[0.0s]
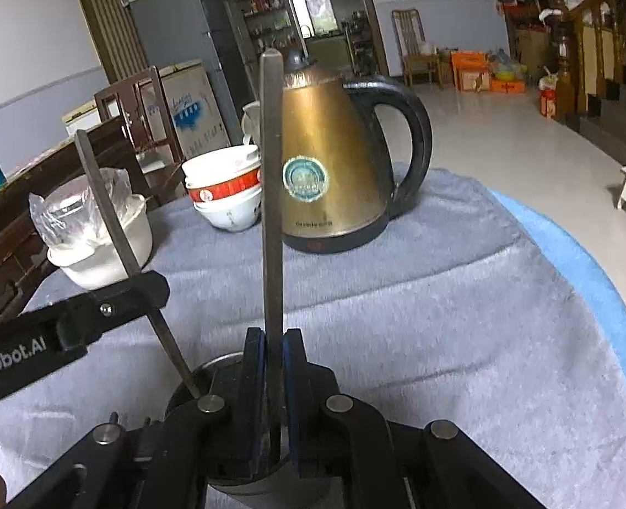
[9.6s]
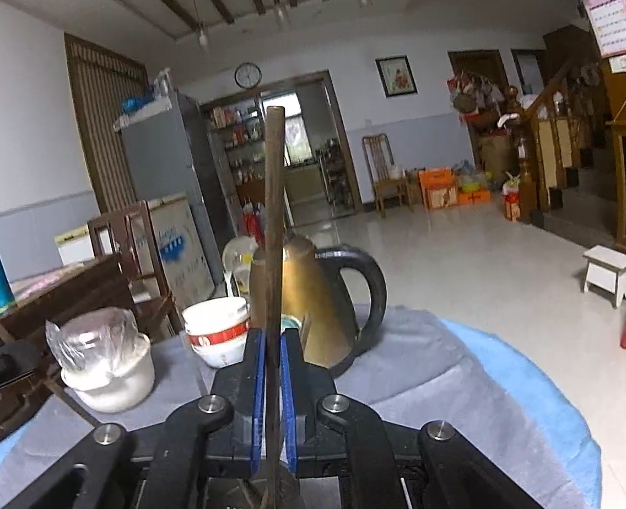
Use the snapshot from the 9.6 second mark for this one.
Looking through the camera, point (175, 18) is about 269.7 cm away.
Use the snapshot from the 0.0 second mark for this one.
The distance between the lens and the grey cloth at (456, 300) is 31.0 cm.
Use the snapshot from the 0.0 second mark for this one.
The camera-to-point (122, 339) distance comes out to 35.0 cm.
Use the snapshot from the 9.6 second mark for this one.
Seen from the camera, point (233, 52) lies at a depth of 399.1 cm.
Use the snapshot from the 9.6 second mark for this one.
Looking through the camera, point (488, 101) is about 428.3 cm away.
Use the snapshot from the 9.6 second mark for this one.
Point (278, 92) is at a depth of 432.1 cm.
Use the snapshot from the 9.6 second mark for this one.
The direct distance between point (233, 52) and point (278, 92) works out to 87.2 cm.
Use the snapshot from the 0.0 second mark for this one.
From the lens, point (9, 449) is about 21.5 cm away.
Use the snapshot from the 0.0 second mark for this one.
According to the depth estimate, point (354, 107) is 34.3 cm from the camera.
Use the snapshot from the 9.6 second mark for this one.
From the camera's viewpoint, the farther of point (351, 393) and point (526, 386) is point (351, 393).
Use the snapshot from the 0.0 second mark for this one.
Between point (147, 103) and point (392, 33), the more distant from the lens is point (392, 33).
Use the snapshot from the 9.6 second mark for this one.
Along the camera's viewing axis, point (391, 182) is 435.6 cm out.
